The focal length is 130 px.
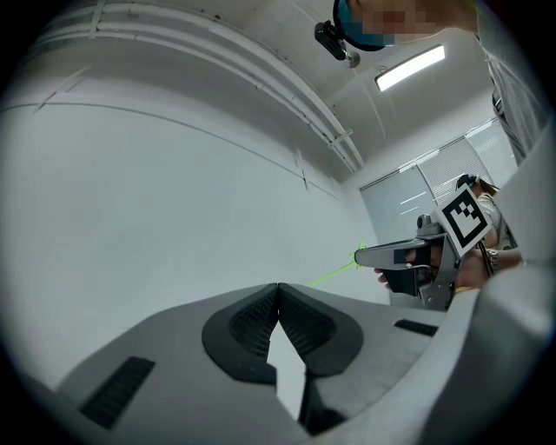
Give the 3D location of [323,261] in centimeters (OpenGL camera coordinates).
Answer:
(39.4, -34.9, -104.1)

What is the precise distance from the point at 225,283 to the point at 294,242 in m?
0.530

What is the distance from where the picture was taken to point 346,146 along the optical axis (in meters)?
1.715

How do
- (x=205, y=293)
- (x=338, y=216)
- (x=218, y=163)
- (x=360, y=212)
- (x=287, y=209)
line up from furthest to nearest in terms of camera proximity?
(x=360, y=212) > (x=338, y=216) > (x=287, y=209) > (x=218, y=163) > (x=205, y=293)

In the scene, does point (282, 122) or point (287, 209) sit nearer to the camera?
point (287, 209)

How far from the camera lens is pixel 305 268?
86.9cm

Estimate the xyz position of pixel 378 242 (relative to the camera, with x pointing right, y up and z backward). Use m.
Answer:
(1.561, -0.344, -1.710)

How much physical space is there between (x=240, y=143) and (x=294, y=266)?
966 millimetres

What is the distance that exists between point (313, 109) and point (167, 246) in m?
1.690

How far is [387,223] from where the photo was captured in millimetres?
1622

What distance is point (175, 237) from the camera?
0.446m

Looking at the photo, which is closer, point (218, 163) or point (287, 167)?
point (218, 163)

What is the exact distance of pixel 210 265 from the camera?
0.502 meters

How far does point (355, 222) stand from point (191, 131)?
2.380m

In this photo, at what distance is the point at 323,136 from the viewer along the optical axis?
4.700 ft

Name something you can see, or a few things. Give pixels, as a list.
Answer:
- stick (333, 275)

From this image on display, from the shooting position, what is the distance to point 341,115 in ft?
6.164

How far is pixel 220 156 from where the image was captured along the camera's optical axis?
0.734 m
